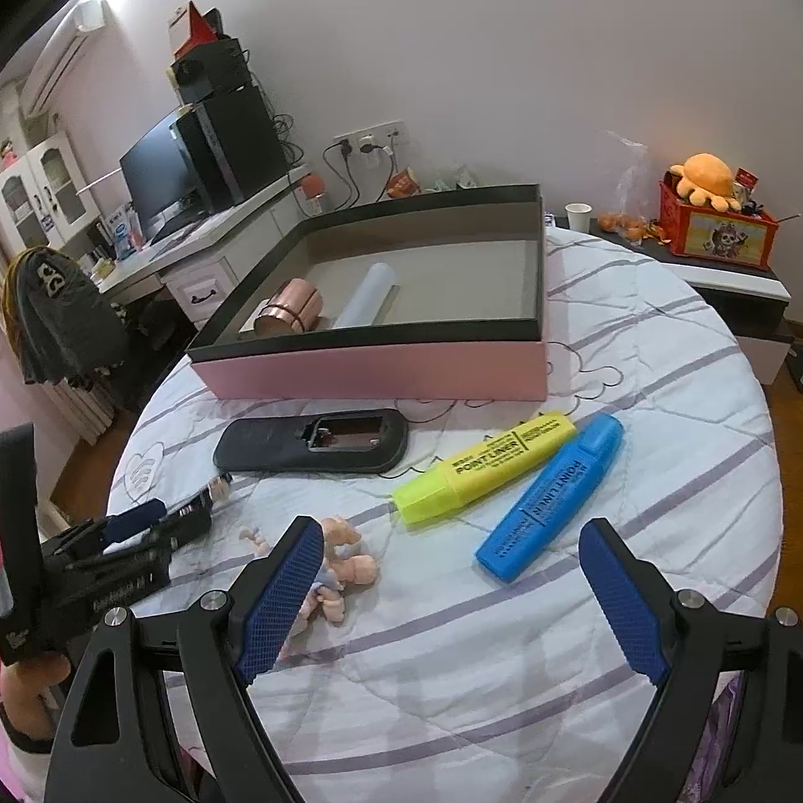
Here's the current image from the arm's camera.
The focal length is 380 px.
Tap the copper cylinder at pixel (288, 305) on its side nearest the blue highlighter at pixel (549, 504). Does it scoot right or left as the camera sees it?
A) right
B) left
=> B
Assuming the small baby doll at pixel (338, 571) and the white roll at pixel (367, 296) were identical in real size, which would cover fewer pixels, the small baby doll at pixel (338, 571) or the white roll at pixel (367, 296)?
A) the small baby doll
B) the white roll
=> B
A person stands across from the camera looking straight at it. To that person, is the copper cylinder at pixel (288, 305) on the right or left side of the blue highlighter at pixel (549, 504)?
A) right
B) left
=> A
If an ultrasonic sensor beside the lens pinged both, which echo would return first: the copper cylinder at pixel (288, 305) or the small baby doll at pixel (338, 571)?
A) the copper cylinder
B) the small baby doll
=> B
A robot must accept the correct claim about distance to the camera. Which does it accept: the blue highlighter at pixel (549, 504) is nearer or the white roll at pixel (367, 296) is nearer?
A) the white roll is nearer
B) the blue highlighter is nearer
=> B
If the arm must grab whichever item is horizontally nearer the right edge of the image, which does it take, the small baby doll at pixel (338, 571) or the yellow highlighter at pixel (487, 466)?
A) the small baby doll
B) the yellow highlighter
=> B
